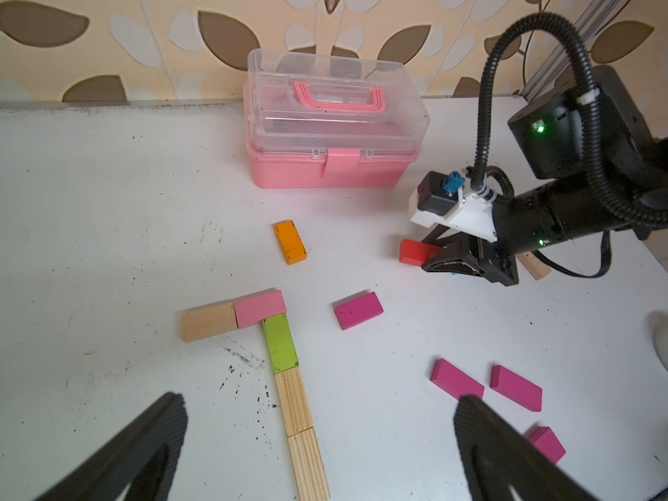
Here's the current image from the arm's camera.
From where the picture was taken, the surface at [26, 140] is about 0.384 meters away.
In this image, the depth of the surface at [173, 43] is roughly 0.434 meters.
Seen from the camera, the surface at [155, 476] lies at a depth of 0.078 meters.
